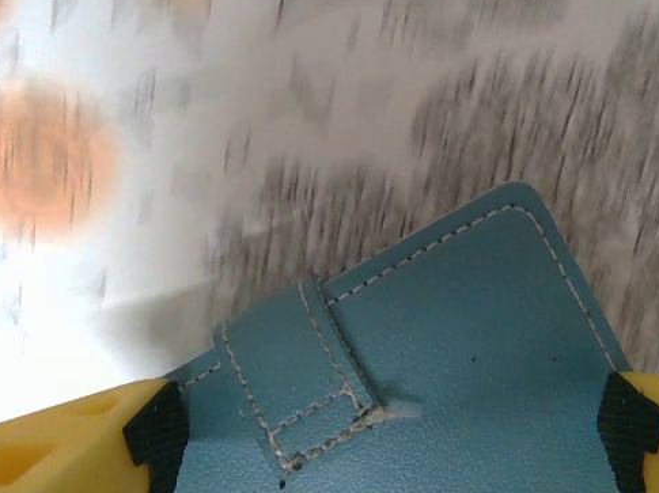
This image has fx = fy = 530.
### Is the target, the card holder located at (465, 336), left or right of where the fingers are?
right

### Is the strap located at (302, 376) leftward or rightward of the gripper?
left

